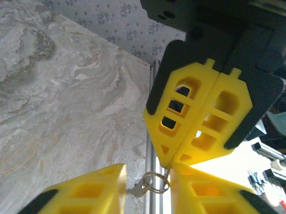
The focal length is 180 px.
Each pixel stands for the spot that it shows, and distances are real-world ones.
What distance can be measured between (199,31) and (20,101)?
0.359m

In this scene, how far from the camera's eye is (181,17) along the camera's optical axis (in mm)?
87

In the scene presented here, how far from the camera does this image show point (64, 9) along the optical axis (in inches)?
23.71

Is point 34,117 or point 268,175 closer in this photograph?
point 34,117

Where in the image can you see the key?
[138,190]

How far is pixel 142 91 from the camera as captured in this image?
0.544 metres

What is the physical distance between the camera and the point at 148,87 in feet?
1.883

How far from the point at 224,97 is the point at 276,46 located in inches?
1.13

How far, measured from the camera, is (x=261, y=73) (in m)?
0.071

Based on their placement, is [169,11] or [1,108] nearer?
[169,11]

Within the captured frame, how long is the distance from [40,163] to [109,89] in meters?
0.248

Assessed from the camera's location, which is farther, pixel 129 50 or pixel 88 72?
pixel 129 50

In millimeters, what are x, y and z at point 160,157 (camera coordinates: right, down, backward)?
(8, 28, -99)

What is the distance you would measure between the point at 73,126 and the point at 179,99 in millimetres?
318

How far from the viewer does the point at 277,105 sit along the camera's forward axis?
3.197 meters

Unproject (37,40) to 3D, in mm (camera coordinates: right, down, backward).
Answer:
(-270, -166, -433)

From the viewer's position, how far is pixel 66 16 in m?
0.619

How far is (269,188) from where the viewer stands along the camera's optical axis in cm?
62.1
